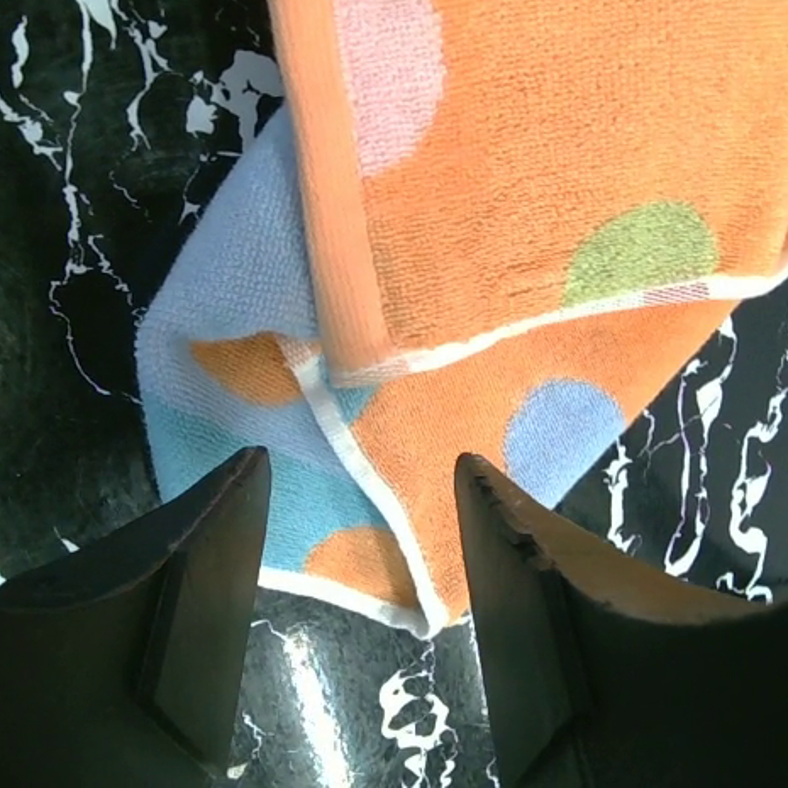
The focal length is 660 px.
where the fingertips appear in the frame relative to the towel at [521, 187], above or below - Below.
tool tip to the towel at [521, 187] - 72 mm.
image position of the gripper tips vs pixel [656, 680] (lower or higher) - Higher.
